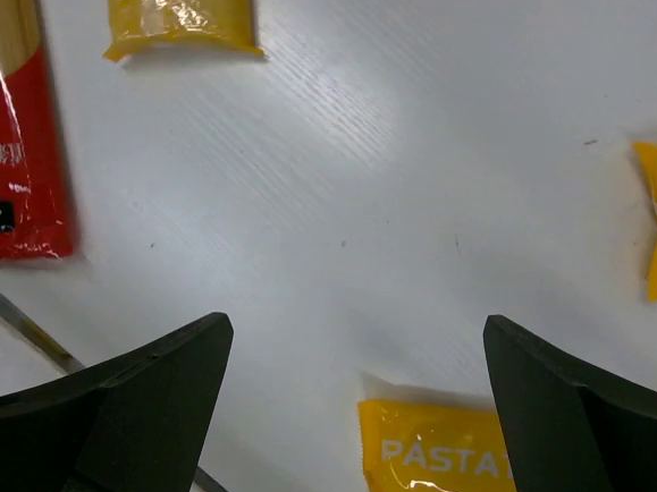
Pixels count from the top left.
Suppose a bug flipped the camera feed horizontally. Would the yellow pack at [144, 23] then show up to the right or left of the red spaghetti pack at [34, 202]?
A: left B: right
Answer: A
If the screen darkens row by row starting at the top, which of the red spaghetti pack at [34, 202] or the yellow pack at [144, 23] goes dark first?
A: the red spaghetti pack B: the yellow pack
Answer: B
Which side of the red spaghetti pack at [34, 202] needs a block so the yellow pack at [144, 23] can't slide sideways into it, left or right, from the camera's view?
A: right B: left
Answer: A
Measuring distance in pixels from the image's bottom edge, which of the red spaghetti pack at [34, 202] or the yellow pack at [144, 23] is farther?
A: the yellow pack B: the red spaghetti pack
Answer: A
